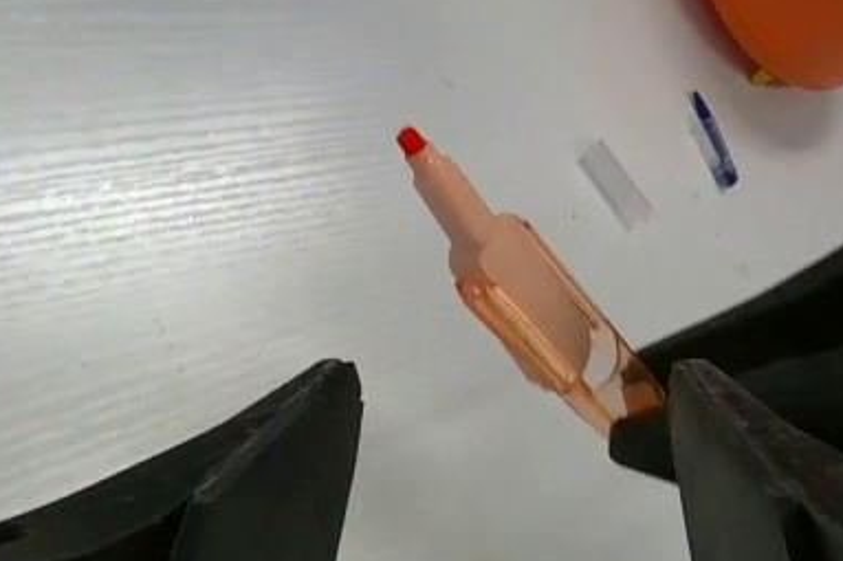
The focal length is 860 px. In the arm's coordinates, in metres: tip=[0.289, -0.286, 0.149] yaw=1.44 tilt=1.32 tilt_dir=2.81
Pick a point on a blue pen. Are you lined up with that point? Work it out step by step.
Blue pen: pixel (707, 135)
Where the gripper would land if it went straight down: (236, 469)
Offset right in the image ≈ 0.213 m
Offset up in the image ≈ 0.183 m
Image right, in the arm's axes = (cos(yaw), sin(yaw)) = (cos(1.44), sin(1.44)) = (0.130, 0.991)
Image up, in the arm's axes = (-sin(yaw), cos(yaw)) = (-0.991, 0.130)
Move = offset right × image right + offset up × image up = 0.213 × (0.130, 0.991) + 0.183 × (-0.991, 0.130) = (-0.154, 0.235) m
Target = tip + move = (0.289, -0.286) + (-0.154, 0.235) = (0.135, -0.051) m
Distance to move = √((-0.154)² + 0.235²) = 0.281 m
Lined up (within 0.02 m)? 0.281 ≥ 0.02, so no
